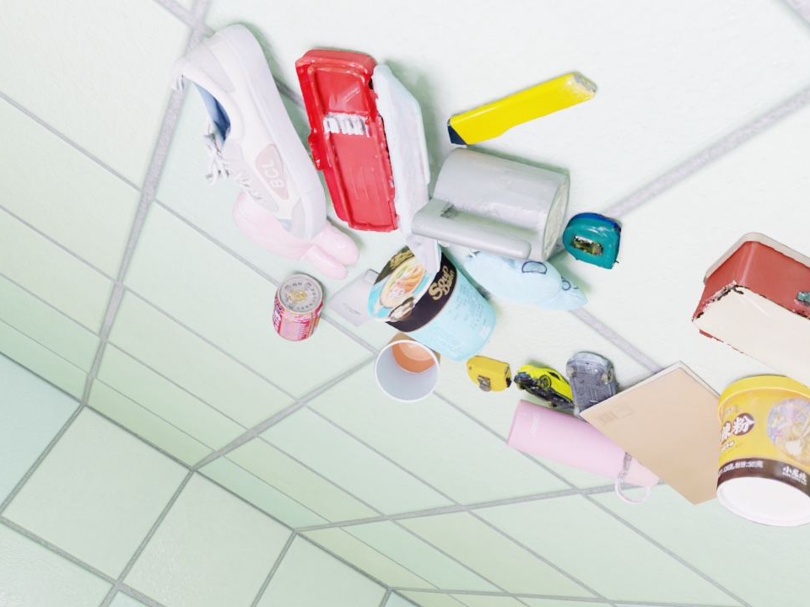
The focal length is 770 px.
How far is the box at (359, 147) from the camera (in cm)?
72.3
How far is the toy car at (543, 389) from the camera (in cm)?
98.0
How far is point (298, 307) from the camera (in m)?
1.04
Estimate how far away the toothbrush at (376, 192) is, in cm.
82.4
